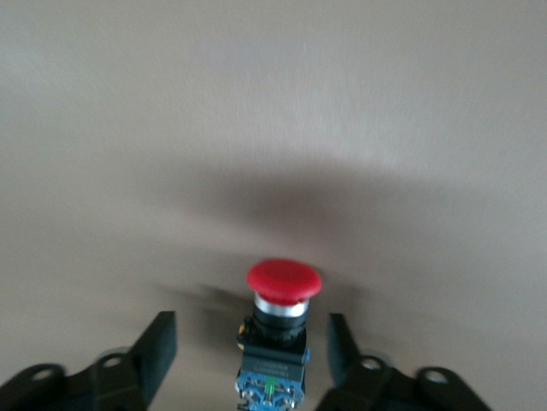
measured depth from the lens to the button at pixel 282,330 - 6.6 inches
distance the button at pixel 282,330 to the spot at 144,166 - 4.7 inches
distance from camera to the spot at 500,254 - 6.9 inches
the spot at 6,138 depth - 7.8 inches
